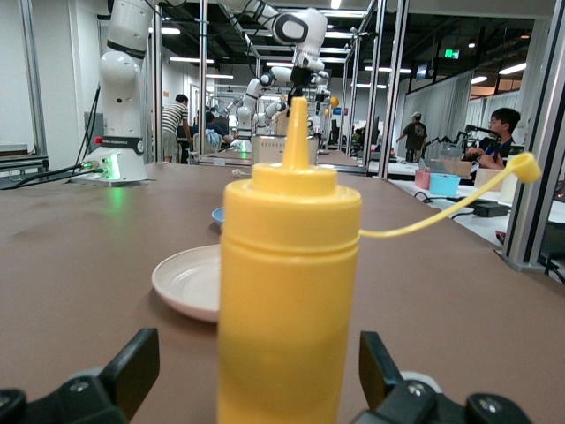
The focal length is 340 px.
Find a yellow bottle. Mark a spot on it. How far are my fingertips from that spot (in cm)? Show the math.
Where the fingertips would meet: pixel (262, 337), depth ≈ 16.4 cm
Yellow bottle: pixel (291, 229), depth ≈ 12.4 cm
Ahead = object depth − fingertip depth = 12.4 − 16.4 = -4.0 cm
Right of the fingertips ≈ 1.3 cm
Down from the fingertips ≈ -5.4 cm
Straight-line distance = √(ahead² + right² + down²) = √((-4.0)² + 1.3² + (-5.4)²) = 6.8 cm
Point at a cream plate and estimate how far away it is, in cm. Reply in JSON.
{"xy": [185, 278], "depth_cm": 41.6}
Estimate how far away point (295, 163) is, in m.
0.14
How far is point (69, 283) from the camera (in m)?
0.40
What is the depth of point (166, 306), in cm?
36.4
